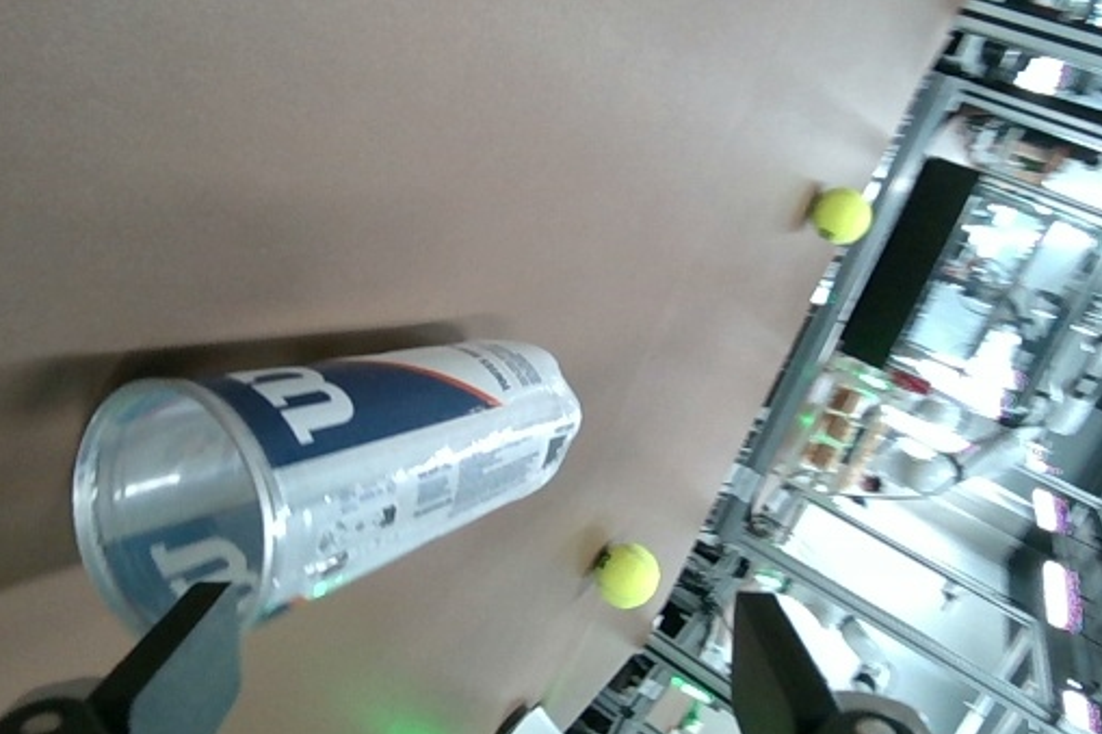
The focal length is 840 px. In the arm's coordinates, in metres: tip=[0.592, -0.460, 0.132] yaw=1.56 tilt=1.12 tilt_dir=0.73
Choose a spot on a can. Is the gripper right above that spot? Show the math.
Can: pixel (280, 481)
Going straight down, the gripper lands at: (71, 337)
Offset right in the picture ≈ 0.009 m
Offset up in the picture ≈ -0.028 m
Picture right, in the arm's axes = (cos(yaw), sin(yaw)) = (cos(1.56), sin(1.56)) = (0.011, 1.000)
Picture up, in the arm's axes = (-sin(yaw), cos(yaw)) = (-1.000, 0.011)
Move = offset right · picture right + offset up · picture up = 0.009 · (0.011, 1.000) + (-0.028) · (-1.000, 0.011) = (0.028, 0.009) m
Target = tip + move = (0.592, -0.460) + (0.028, 0.009) = (0.620, -0.451) m
Distance to move = √(0.028² + 0.009²) = 0.029 m
Lined up (within 0.02 m)? 0.029 ≥ 0.02, so no
